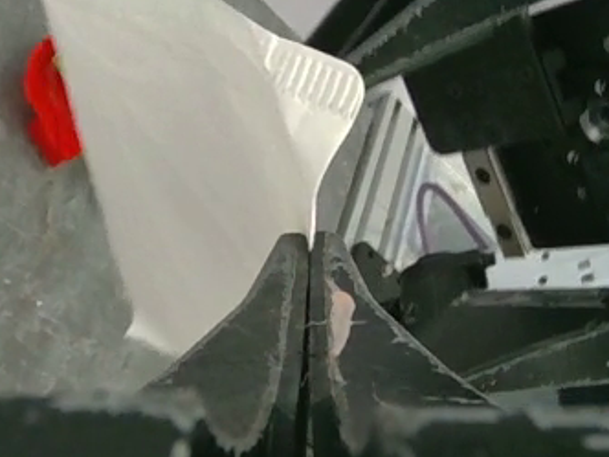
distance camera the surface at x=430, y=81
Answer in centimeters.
24.0
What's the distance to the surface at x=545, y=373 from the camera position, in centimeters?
21.0
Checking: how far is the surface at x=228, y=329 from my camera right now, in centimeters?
9.8
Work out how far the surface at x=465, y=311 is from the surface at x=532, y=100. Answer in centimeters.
6.9
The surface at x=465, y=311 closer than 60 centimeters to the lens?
Yes
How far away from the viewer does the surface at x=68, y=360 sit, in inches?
19.4
